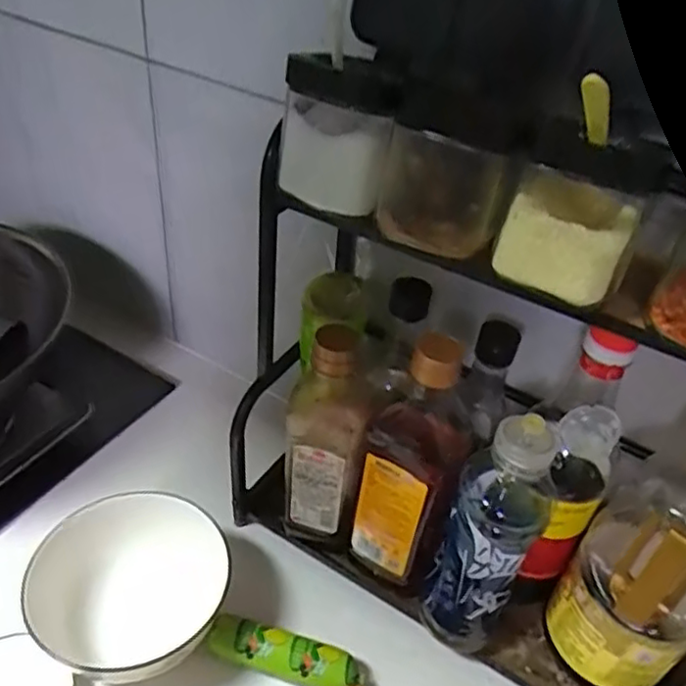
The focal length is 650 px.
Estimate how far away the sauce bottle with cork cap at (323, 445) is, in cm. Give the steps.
Edges: (351, 327), (296, 535)
Real span ≈ 17.7 cm
Span in the image = √((351 − 296)² + (535 − 327)²) = 215 px
Distance = focal length × real span ÷ span in the image = 650 × 17.7 ÷ 215 = 53.5 cm
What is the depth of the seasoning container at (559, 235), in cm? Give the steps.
Edges: (506, 217), (629, 259)
Real span ≈ 7.3 cm
Span in the image = √((629 − 506)² + (259 − 217)²) = 130 px
Distance = focal length × real span ÷ span in the image = 650 × 7.3 ÷ 130 = 36.5 cm
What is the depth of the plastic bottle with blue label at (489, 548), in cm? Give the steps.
Edges: (533, 414), (457, 651)
Real span ≈ 19.0 cm
Span in the image = √((533 − 457)² + (651 − 414)²) = 249 px
Distance = focal length × real span ÷ span in the image = 650 × 19.0 ÷ 249 = 49.6 cm
